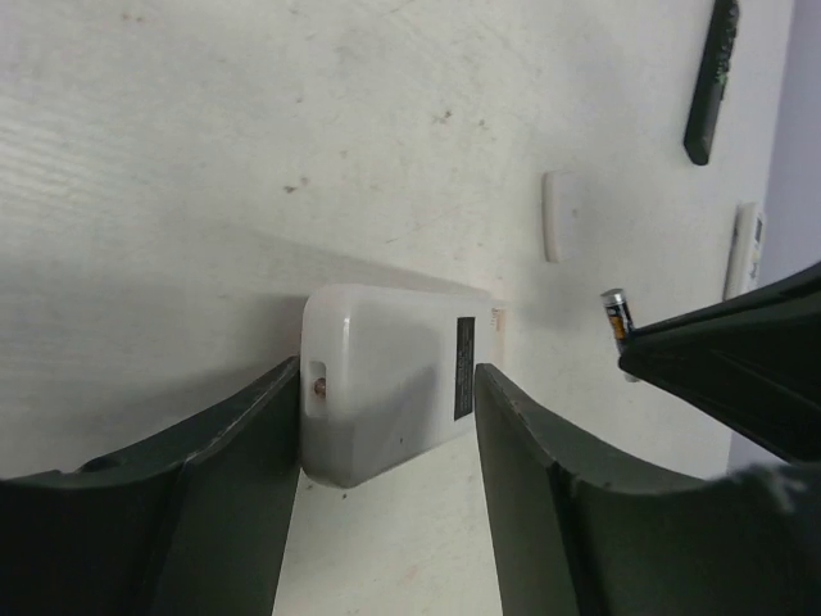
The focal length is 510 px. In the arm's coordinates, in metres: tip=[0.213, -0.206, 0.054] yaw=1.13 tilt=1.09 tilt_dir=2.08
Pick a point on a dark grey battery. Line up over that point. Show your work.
Dark grey battery: at (613, 298)
Where the gripper would land: (390, 371)
Gap right in the image ~ 0.122 m
Gap up in the image ~ 0.019 m
Image right, in the arm's axes = (cos(yaw), sin(yaw)) = (cos(1.13), sin(1.13)) = (0.427, 0.904)
Image up, in the arm's axes = (-sin(yaw), cos(yaw)) = (-0.904, 0.427)
Move = gap right * image right + gap up * image up = 0.122 * (0.427, 0.904) + 0.019 * (-0.904, 0.427) = (0.035, 0.118) m
New position = tip + move = (0.213, -0.206) + (0.035, 0.118) = (0.248, -0.088) m
Distance to move = sqrt(0.035**2 + 0.118**2) = 0.123 m
Lined up to begin with (within 0.02 m)? 0.123 >= 0.02, so no
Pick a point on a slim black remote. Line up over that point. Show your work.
Slim black remote: at (711, 84)
Where the gripper would land: (390, 371)
Gap right in the image ~ 0.385 m
Gap up in the image ~ 0.191 m
Image right, in the arm's axes = (cos(yaw), sin(yaw)) = (cos(1.13), sin(1.13)) = (0.427, 0.904)
Image up, in the arm's axes = (-sin(yaw), cos(yaw)) = (-0.904, 0.427)
Move = gap right * image right + gap up * image up = 0.385 * (0.427, 0.904) + 0.191 * (-0.904, 0.427) = (-0.008, 0.430) m
New position = tip + move = (0.213, -0.206) + (-0.008, 0.430) = (0.205, 0.224) m
Distance to move = sqrt((-0.008)**2 + 0.430**2) = 0.430 m
Lined up to begin with (within 0.02 m)? 0.430 >= 0.02, so no
